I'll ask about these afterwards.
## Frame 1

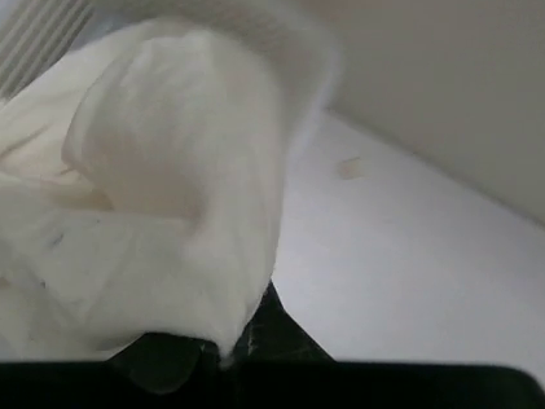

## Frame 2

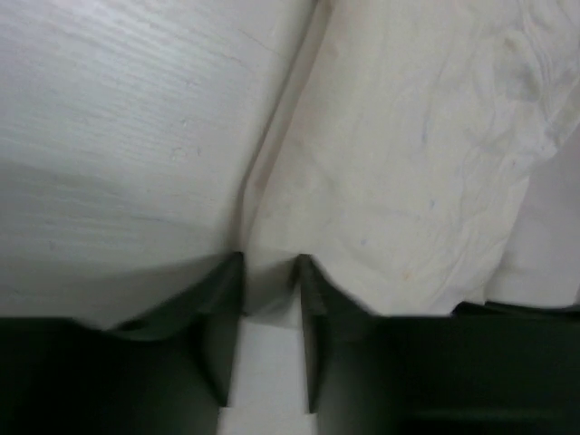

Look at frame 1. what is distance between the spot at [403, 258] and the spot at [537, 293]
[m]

0.163

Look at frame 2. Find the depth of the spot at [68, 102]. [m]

0.102

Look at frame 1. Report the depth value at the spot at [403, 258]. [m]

0.531

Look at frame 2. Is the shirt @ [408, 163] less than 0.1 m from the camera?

nope

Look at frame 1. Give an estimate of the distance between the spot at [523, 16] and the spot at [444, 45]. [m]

0.068

